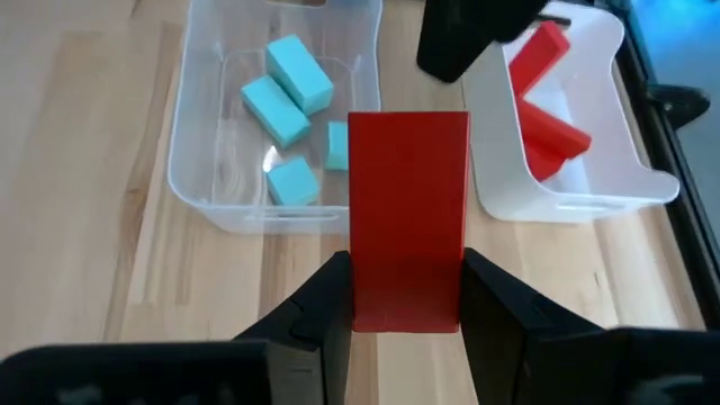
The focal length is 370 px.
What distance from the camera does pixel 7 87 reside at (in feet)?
0.925

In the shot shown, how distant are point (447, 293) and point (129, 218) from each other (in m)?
0.261

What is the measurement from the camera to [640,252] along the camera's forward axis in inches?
14.18

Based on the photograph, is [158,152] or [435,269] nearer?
[435,269]

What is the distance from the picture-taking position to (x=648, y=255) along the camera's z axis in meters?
0.361

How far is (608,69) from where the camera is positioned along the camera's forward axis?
0.357 meters

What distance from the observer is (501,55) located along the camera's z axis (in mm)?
300

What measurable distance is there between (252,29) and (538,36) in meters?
0.261

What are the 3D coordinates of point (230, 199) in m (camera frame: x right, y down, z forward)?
(-0.109, -0.003, 0.289)

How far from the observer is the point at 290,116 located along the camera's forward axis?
305 millimetres

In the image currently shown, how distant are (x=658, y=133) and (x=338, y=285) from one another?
0.476m

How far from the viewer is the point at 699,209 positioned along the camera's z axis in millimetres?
375

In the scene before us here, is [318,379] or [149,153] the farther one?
[149,153]

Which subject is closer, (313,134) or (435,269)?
(435,269)

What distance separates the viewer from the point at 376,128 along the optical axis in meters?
0.091

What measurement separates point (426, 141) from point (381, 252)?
0.031 meters

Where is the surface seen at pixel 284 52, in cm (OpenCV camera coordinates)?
(-7.0, -12.9, 30.8)

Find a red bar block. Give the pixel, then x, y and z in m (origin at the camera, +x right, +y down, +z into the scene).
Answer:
(407,219), at (0.011, 0.004, 0.094)
